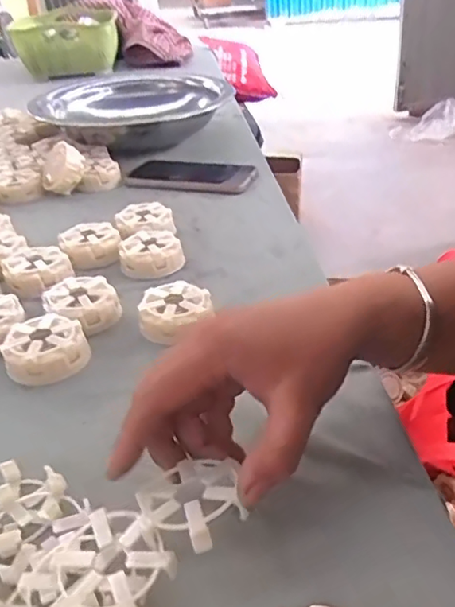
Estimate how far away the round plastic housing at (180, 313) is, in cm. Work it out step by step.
Edges: (137, 310), (214, 310)
True size ≈ 6.6 cm
Size in the image = 214 - 137 = 77 px
Focal length ≈ 580 px
Depth = focal length * true size / size in the image = 580 * 6.6 / 77 = 49.7 cm
